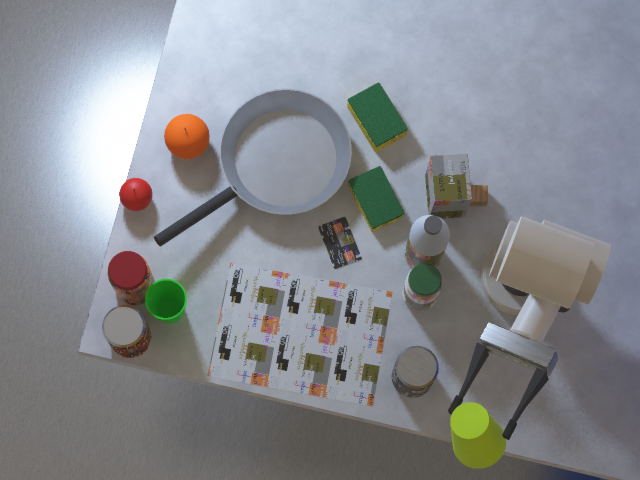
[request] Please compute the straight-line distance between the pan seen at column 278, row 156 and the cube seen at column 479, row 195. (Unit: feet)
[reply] Straight line: 1.2 ft.
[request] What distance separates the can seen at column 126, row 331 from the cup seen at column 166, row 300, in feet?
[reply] approx 0.5 ft
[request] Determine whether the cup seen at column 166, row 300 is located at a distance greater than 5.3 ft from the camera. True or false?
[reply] True
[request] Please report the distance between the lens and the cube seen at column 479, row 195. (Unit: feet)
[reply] The camera is 8.6 ft from the cube seen at column 479, row 195.
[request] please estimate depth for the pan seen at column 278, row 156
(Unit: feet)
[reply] Its depth is about 8.8 ft.
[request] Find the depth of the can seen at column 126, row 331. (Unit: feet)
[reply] Close to 8.1 ft.
